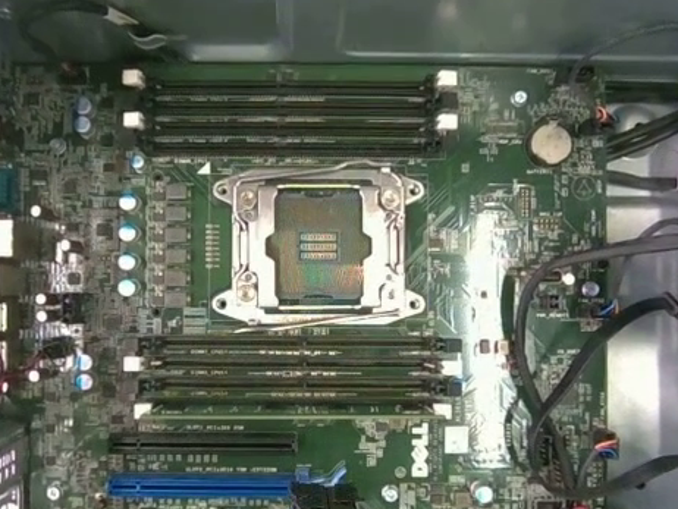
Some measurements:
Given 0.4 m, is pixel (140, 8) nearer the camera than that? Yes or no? yes
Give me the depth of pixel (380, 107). Roughly 0.290 m from the viewpoint.
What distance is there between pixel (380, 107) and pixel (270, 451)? They're about 0.177 m apart.
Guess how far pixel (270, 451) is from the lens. Its depth is about 0.275 m.
